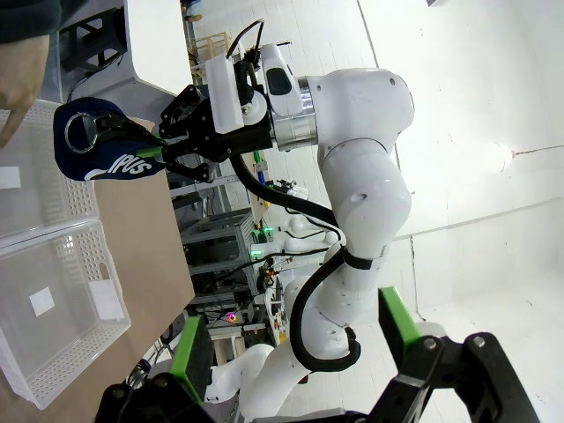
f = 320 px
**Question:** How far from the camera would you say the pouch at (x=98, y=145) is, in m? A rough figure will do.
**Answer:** 0.3 metres from the camera.

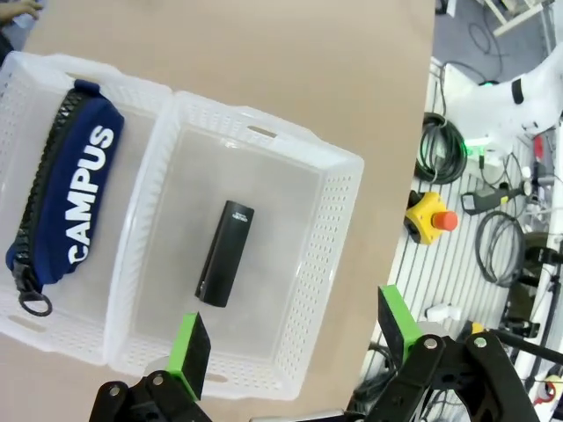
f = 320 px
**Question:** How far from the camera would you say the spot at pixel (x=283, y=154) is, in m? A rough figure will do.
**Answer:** 0.4 metres from the camera.

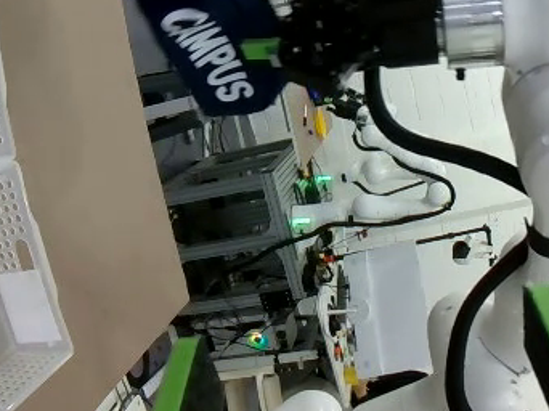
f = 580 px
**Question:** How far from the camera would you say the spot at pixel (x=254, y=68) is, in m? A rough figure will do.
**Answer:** 0.5 metres from the camera.

